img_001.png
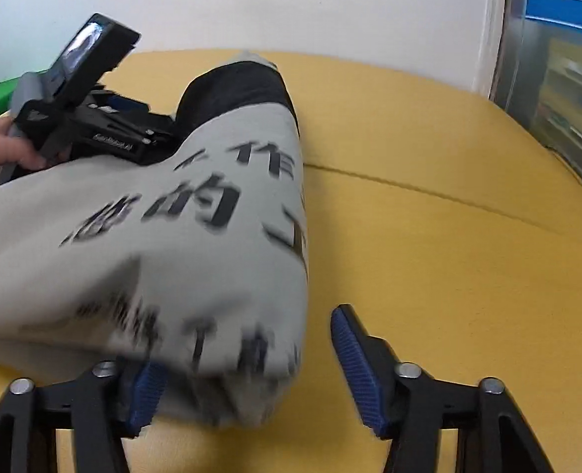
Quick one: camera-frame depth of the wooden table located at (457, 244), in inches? 9.0 inches.
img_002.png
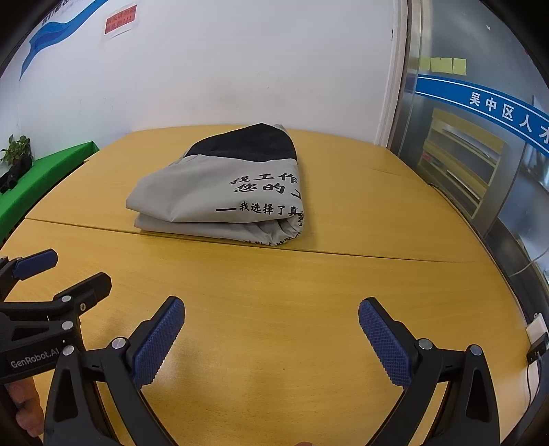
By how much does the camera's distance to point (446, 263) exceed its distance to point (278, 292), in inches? 2.1 inches.
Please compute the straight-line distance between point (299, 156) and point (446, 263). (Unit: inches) 19.6 inches.
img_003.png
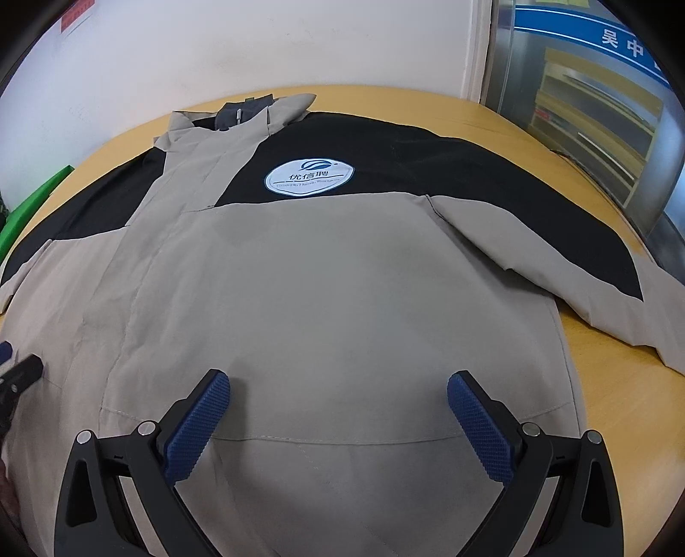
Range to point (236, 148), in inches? 10.0 inches.
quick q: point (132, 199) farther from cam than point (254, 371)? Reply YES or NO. YES.
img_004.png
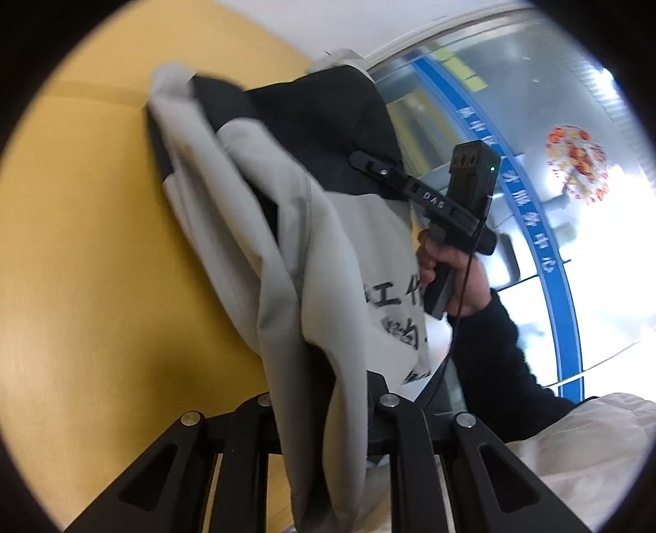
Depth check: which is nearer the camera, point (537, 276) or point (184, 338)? Point (184, 338).
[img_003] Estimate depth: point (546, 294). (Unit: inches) 5.3 inches.
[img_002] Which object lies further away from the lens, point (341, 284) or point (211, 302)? Point (341, 284).
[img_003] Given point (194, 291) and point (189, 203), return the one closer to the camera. Point (194, 291).
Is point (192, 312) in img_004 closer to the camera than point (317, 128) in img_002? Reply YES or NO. YES.
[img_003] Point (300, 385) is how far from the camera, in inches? 4.3 inches.
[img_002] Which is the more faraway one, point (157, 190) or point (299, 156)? Point (299, 156).
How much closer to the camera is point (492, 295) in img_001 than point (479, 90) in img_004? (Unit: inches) 18.5 inches.
